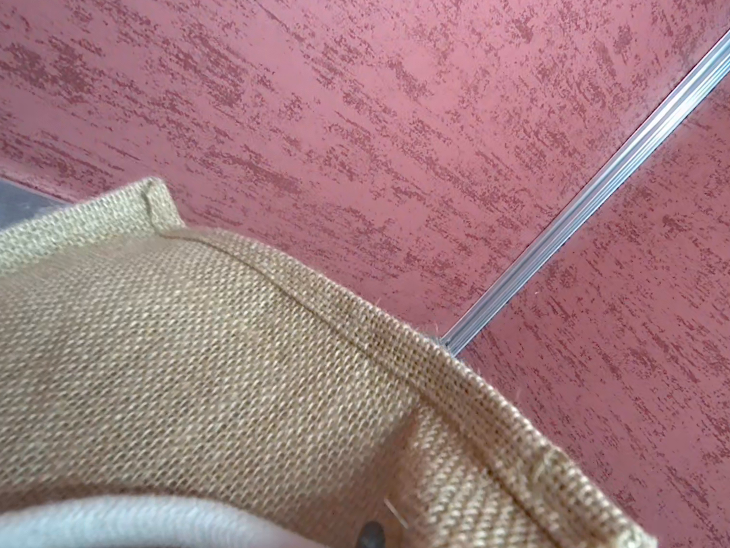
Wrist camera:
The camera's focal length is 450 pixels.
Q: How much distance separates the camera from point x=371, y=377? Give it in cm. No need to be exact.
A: approximately 13 centimetres
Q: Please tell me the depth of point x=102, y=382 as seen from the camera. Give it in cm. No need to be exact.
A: approximately 14 centimetres
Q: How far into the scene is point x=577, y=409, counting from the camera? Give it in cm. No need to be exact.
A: approximately 76 centimetres
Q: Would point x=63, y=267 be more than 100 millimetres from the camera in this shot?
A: yes
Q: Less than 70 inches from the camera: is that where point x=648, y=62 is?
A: yes
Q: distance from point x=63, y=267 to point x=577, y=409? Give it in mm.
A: approximately 788 millimetres
